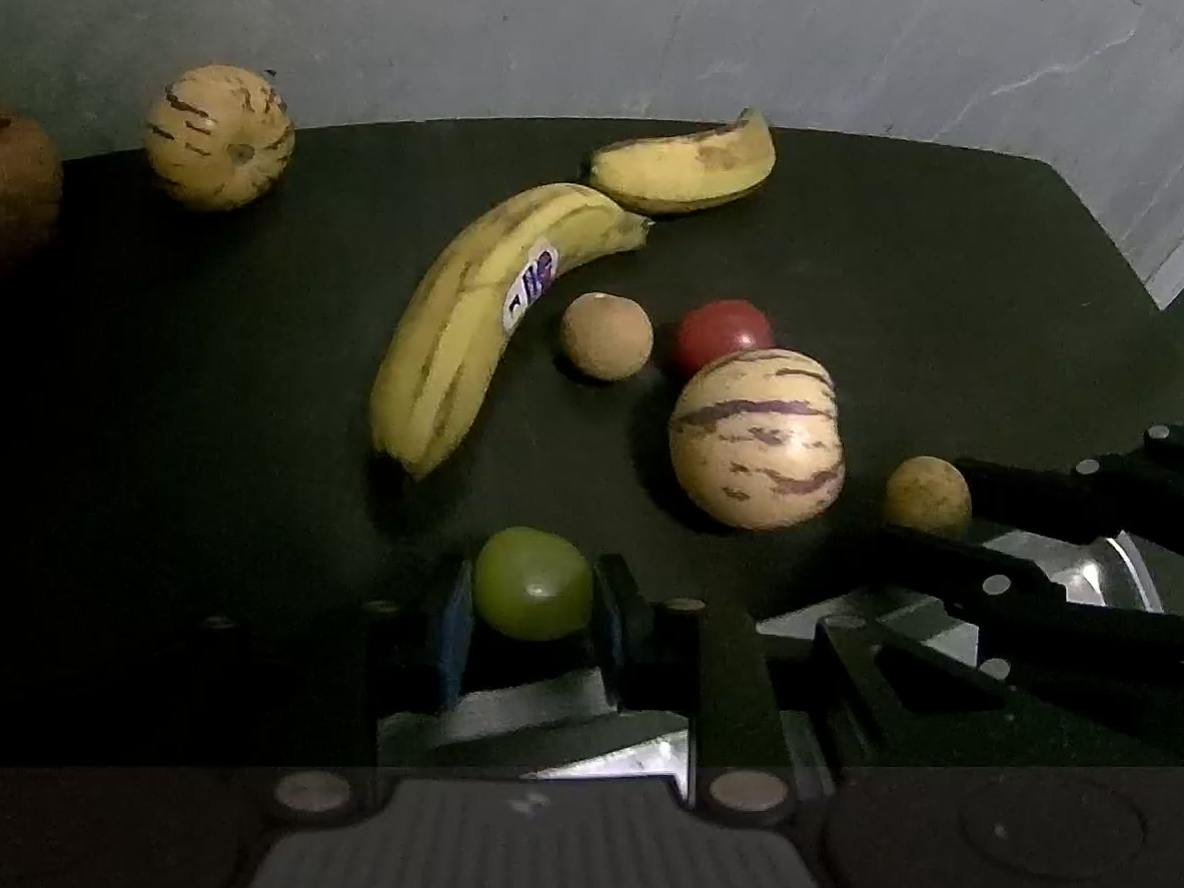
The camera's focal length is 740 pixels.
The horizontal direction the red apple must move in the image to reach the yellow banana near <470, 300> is left.
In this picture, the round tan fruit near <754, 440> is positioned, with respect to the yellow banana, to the right.
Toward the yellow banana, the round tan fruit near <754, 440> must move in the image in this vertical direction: up.
